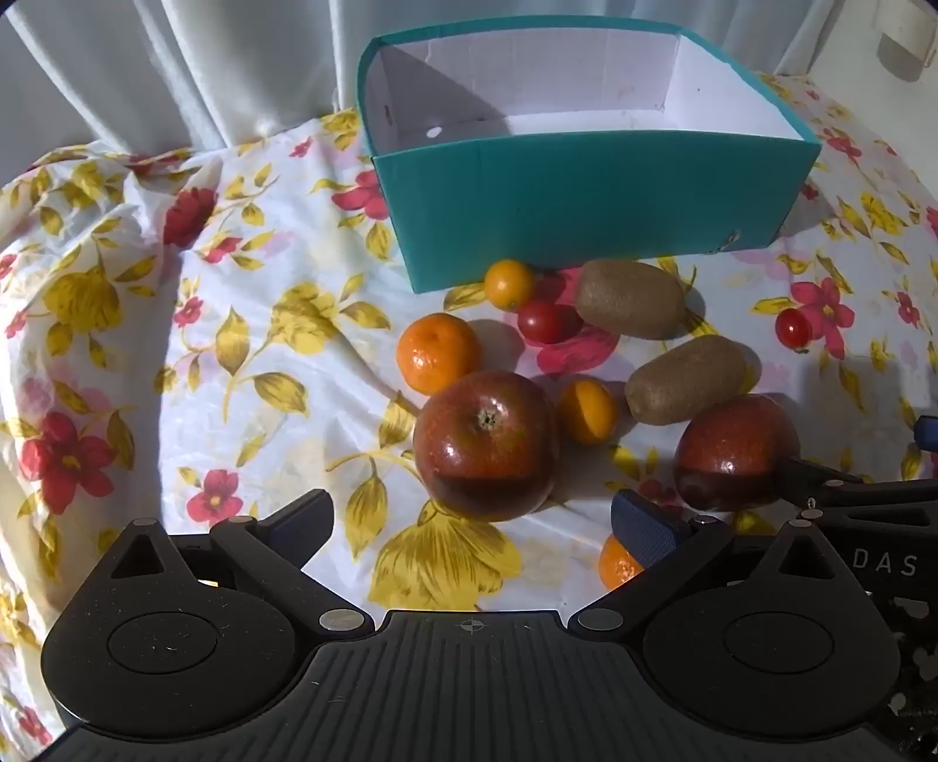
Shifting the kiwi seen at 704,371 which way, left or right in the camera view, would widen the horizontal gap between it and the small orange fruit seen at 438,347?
Right
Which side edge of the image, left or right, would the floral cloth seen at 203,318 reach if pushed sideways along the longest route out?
Right
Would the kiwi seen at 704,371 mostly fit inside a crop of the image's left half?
No
